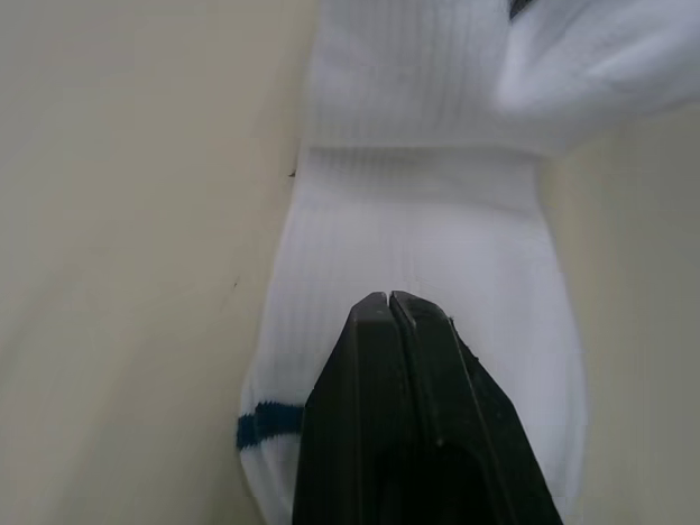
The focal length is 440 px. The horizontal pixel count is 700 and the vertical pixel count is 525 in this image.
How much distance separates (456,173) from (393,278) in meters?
0.037

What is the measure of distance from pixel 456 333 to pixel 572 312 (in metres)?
0.068

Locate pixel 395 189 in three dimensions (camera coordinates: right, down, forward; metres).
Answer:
(0.012, -0.020, 0.120)

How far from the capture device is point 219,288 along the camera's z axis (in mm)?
125

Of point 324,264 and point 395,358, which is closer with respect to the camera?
point 395,358

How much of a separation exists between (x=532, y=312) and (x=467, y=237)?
0.085 feet

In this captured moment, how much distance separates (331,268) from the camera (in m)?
0.110

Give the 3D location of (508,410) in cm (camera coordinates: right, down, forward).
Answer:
(2.3, 2.1, 6.3)

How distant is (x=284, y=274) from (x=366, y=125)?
0.046 m

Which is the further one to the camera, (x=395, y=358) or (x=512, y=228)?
(x=512, y=228)

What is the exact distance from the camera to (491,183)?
124 millimetres

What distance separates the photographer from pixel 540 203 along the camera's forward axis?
0.450ft

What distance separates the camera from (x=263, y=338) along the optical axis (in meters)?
0.105

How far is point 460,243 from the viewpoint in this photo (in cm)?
11.7

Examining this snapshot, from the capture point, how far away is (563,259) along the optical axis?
0.434 ft

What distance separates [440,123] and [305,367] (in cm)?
7.1

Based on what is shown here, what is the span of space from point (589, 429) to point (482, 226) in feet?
0.186

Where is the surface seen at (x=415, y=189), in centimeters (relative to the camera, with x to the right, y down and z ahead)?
(1.8, -2.0, 12.1)

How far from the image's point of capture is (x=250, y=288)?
123 millimetres

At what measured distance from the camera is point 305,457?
6.1cm
